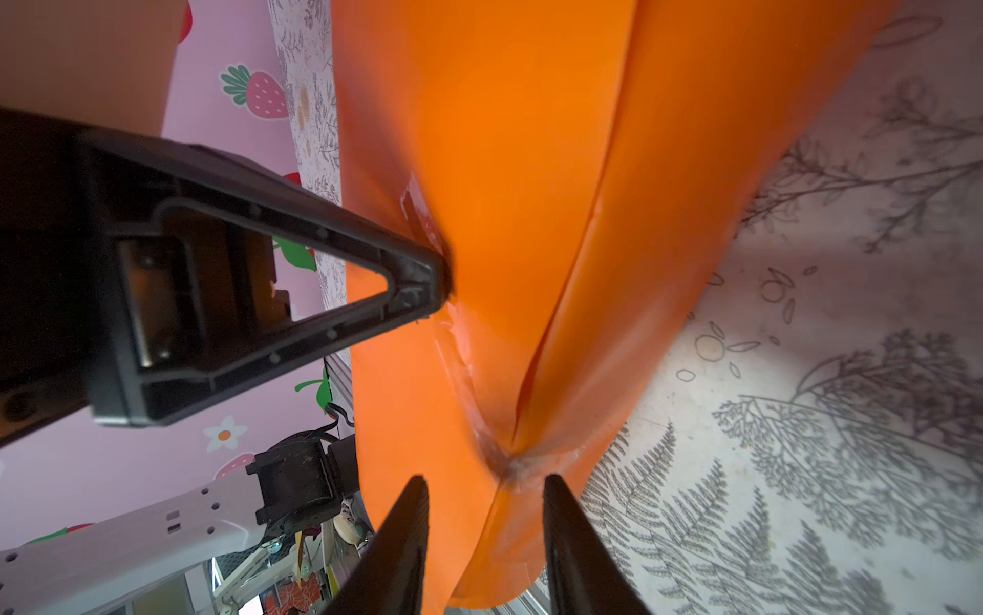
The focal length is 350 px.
Q: Which direction and how far sideways to align the fingertips with the grey-and-tan floral table covering at (786, 485) in m?
A: right: 0.096 metres
Q: Robot self-check: advance 0.021 metres in gripper direction; still short of the grey-and-tan floral table covering at (786, 485)? Yes or no?
A: no
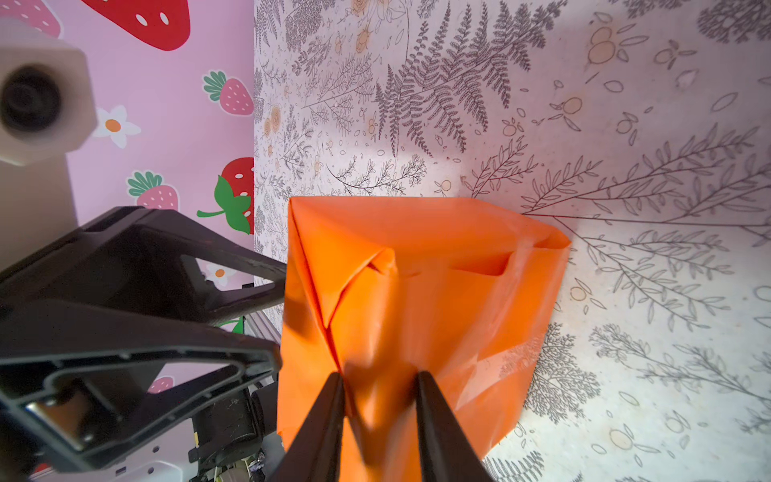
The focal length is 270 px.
Q: Which direction and how far sideways to align the fingertips with the orange paper at (424, 282) in m?
A: right: 0.013 metres
